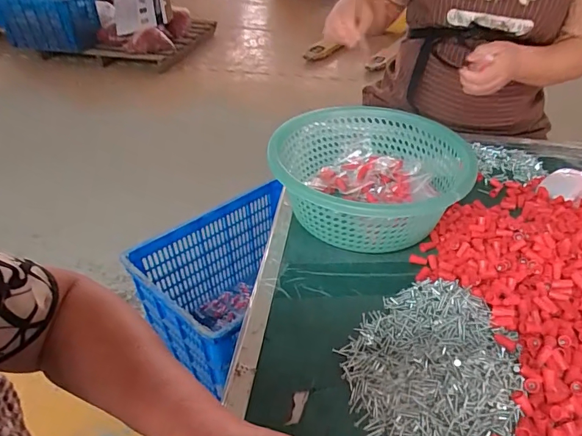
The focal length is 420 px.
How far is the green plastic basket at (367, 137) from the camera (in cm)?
60.3
